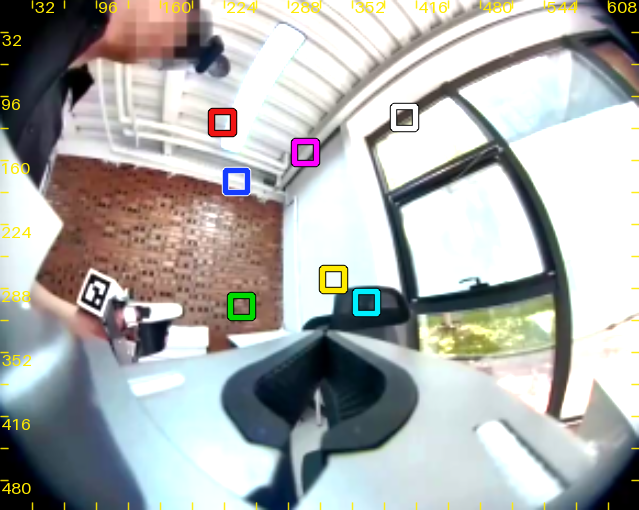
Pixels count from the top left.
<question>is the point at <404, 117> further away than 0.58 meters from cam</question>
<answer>yep</answer>
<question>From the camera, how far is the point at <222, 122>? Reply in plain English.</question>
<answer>Roughly 1.34 meters from the viewpoint.</answer>
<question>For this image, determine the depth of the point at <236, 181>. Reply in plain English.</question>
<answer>Close to 1.90 meters.</answer>
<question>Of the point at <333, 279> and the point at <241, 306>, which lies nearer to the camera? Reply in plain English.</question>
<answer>the point at <333, 279></answer>
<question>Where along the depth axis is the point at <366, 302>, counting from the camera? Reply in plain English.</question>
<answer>Depth: 0.60 meters.</answer>
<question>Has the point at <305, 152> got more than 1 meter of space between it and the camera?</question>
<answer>yep</answer>
